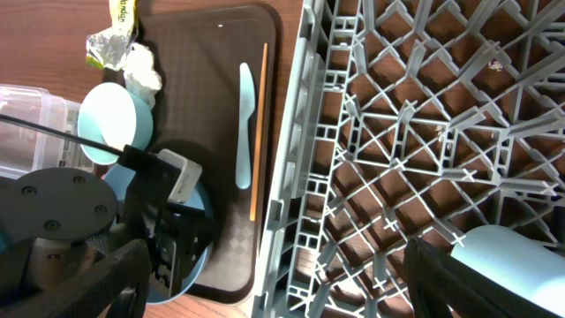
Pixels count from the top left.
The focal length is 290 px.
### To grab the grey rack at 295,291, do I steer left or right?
right

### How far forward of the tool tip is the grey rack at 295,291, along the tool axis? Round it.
18 cm

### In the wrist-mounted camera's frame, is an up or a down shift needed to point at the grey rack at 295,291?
down

